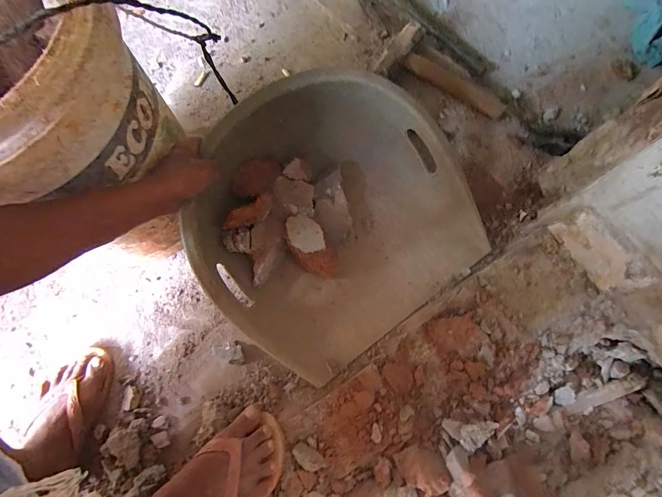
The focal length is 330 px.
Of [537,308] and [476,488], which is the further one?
[537,308]

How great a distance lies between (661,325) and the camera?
1.451 ft

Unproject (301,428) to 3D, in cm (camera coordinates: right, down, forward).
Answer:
(-4.3, 25.8, 47.8)

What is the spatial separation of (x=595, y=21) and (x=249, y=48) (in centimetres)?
71.4

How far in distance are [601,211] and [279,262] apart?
0.45m

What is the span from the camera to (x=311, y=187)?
0.56 metres

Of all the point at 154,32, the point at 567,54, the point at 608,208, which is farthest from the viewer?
the point at 154,32

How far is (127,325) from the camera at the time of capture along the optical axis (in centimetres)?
56.9

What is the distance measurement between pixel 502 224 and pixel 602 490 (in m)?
0.39

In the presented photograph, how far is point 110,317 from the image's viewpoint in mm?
574

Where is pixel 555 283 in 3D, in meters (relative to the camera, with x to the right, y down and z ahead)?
(0.341, 0.053, 0.504)

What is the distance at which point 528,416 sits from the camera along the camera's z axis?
480 mm

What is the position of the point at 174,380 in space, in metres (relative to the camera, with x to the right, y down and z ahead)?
(-0.255, 0.214, 0.541)

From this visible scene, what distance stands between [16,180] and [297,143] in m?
0.36

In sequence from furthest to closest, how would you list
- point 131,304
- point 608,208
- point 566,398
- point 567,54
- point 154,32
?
1. point 154,32
2. point 567,54
3. point 131,304
4. point 566,398
5. point 608,208

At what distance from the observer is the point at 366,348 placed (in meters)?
0.51

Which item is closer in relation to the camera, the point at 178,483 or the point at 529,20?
the point at 178,483

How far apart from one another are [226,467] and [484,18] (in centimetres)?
93.6

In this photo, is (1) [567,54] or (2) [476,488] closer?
(2) [476,488]

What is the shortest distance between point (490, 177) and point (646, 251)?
24.4cm

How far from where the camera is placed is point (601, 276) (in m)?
0.49

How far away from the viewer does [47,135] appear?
29.5 cm

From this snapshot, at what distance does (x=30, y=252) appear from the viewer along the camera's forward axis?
0.31m
